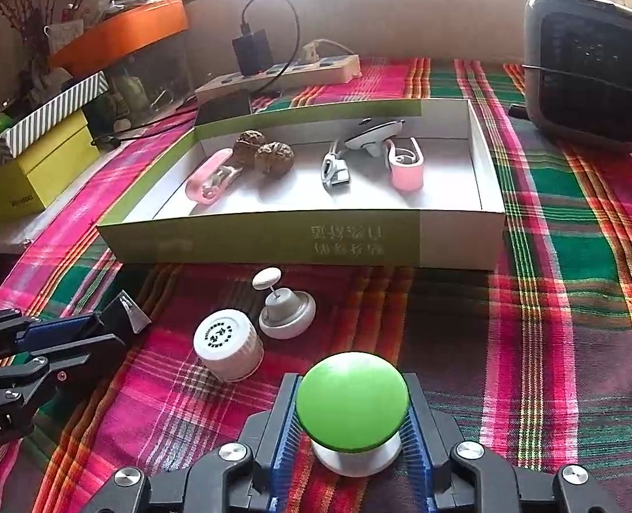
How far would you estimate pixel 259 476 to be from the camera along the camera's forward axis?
0.229ft

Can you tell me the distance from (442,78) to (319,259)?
36.0 cm

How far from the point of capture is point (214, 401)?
139mm

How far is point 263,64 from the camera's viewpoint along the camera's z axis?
48.1 centimetres

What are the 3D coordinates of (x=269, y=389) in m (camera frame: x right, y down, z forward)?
(-0.020, 0.054, 0.138)

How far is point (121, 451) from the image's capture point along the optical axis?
4.99 inches

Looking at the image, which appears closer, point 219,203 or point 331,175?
point 331,175

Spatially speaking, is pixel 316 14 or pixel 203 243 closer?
pixel 203 243

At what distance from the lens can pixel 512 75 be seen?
39.3 cm

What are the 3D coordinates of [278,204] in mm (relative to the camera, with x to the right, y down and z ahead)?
(-25, -35, 234)

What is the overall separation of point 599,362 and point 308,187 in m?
0.202

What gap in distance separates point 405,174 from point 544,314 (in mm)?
117

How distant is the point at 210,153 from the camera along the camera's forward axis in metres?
0.322

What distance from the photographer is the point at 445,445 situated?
0.073m

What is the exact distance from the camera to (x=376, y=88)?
1.304 ft

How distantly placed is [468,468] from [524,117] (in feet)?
1.075

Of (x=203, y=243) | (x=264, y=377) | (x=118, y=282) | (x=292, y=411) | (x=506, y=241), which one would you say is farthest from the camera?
(x=118, y=282)

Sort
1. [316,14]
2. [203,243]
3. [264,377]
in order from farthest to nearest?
1. [316,14]
2. [203,243]
3. [264,377]

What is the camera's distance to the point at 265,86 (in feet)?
1.534

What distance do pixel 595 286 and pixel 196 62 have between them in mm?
745

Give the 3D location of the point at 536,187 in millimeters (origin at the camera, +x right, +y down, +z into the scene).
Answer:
(143, -49, 198)

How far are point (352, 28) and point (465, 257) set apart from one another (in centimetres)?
53.0

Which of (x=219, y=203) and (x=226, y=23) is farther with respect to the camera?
(x=226, y=23)
